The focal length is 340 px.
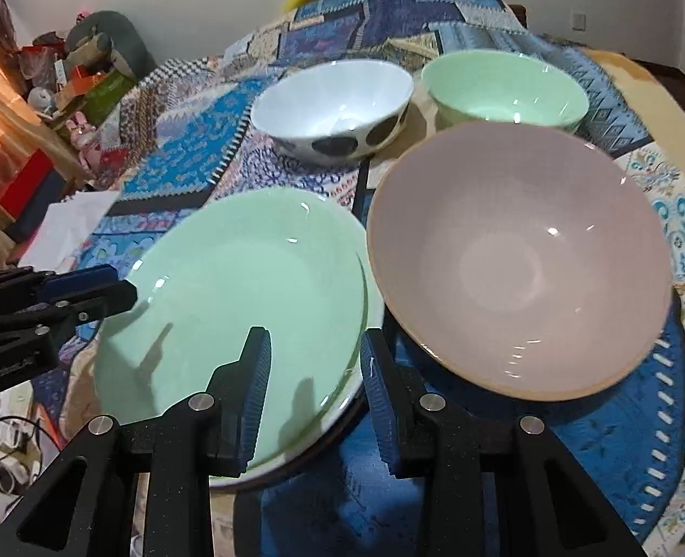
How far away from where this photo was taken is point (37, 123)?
1.04 m

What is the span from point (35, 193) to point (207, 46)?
1090mm

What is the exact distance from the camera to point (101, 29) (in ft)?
3.21

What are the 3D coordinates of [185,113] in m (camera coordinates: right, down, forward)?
(-0.306, -0.325, 0.555)

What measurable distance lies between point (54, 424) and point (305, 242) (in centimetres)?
27.8

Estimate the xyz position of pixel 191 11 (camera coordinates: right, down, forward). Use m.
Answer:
(-0.684, -1.254, 1.093)

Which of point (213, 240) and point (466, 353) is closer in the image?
point (466, 353)

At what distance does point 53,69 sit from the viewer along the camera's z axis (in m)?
1.01

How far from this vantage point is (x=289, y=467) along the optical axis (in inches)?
5.48

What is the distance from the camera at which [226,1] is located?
1076mm

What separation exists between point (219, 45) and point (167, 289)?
1.62 meters

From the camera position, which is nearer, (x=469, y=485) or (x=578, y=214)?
(x=469, y=485)

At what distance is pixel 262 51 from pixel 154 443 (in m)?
0.82

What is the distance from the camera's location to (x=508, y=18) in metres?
0.45

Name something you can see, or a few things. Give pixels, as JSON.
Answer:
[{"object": "white plate", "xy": [376, 309]}]

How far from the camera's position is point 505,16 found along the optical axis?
1.473ft

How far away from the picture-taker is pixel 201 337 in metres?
0.19

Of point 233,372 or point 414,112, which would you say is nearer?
point 233,372
